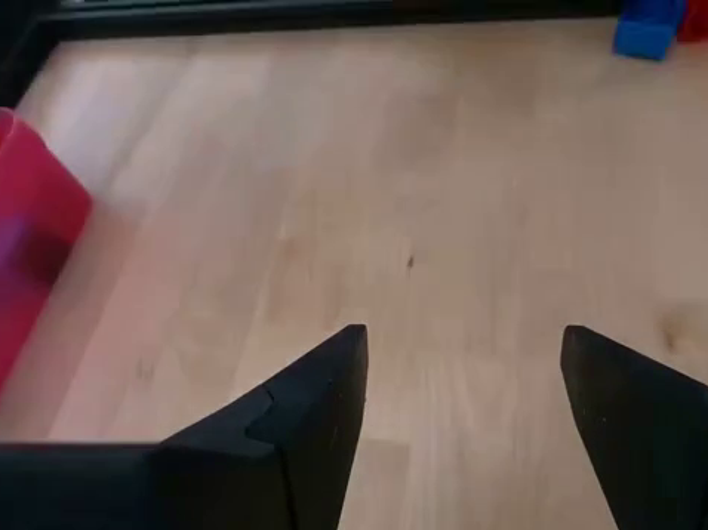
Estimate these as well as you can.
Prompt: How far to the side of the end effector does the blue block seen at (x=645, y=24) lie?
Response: right: 0.120 meters

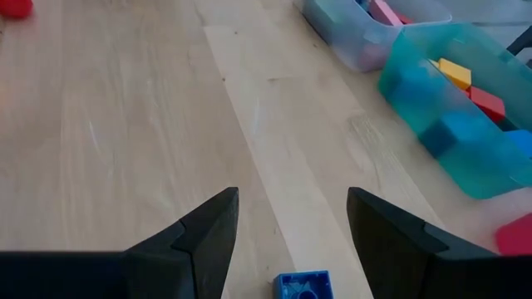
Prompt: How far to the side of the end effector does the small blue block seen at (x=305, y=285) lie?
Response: right: 0.013 meters

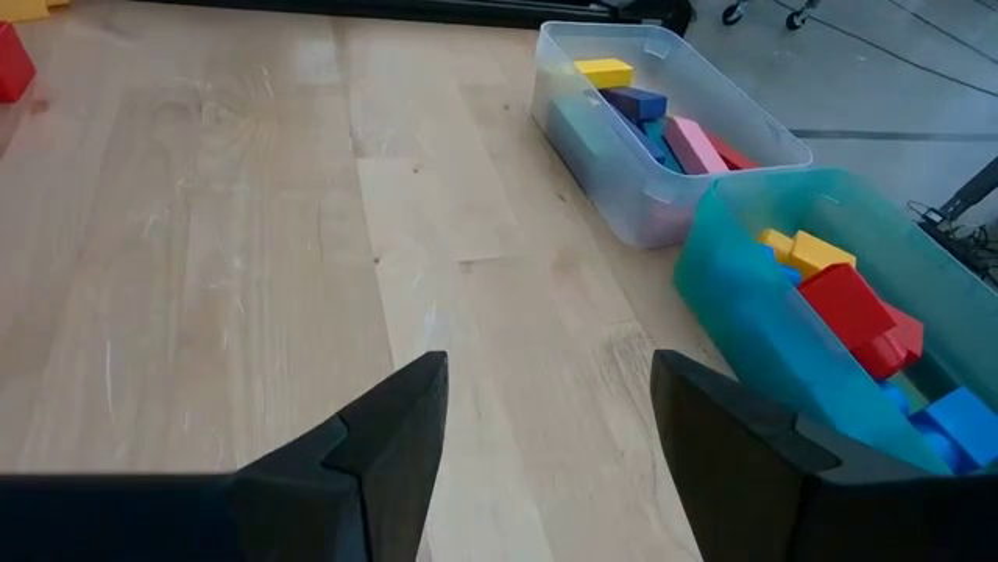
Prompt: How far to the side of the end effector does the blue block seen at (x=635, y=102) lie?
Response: right: 0.086 meters

